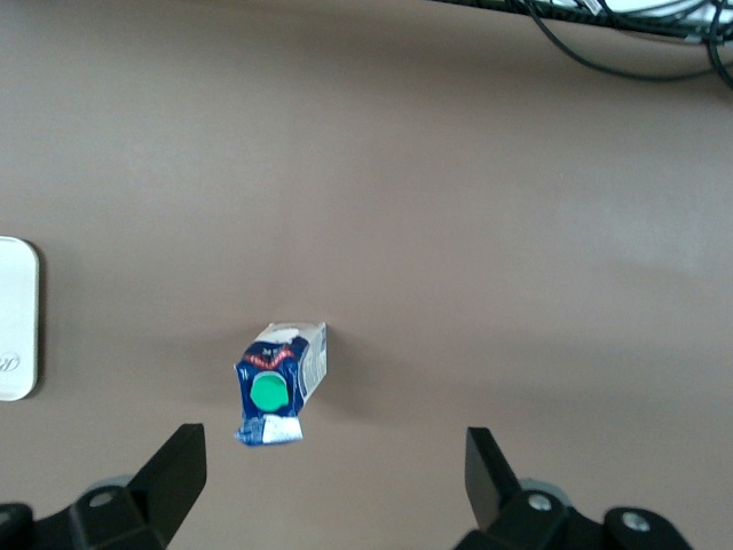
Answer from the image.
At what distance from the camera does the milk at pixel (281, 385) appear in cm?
about 40 cm

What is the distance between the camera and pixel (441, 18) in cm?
about 55 cm

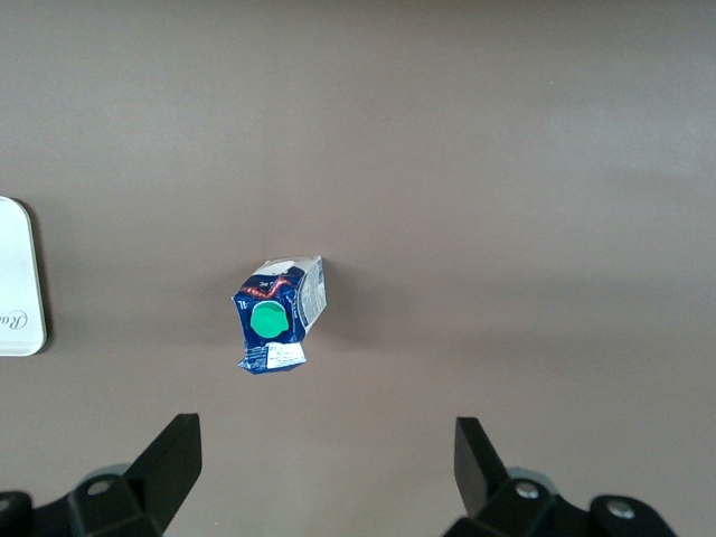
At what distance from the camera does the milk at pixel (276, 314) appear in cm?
about 39 cm

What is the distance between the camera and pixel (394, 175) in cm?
about 55 cm

